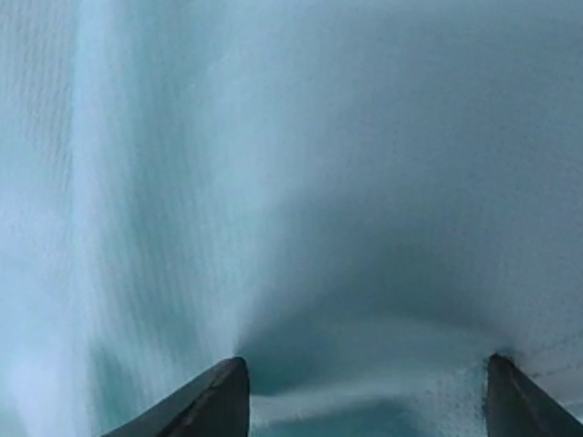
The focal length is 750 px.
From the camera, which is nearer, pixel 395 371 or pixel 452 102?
pixel 452 102

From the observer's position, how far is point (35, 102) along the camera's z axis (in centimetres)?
15.0

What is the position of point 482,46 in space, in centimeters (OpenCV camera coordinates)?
(3.1, -2.7, 12.0)

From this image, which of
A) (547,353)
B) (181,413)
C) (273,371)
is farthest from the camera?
(273,371)

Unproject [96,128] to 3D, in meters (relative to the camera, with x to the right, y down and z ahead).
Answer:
(-0.036, -0.016, 0.146)

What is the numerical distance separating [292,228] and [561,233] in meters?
0.049

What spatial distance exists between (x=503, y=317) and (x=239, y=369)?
0.165 feet

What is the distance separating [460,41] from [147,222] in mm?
68

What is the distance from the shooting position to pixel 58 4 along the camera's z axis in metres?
0.140

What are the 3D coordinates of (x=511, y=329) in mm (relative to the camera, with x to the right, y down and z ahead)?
(41, 21, 136)

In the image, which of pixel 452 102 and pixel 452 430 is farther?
pixel 452 430

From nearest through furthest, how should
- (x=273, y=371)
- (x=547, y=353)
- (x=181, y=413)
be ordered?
(x=181, y=413), (x=547, y=353), (x=273, y=371)

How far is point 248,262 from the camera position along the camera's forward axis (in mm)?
147

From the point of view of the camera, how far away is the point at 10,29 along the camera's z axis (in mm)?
144

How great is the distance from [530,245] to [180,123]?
67 mm

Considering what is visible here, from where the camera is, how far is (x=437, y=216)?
132mm

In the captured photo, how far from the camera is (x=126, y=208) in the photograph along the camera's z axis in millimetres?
150

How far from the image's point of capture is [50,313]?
6.83 inches

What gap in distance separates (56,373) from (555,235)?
0.385 feet

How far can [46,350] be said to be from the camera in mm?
178

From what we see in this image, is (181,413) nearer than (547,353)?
Yes

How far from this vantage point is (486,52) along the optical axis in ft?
0.394

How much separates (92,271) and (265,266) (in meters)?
0.038
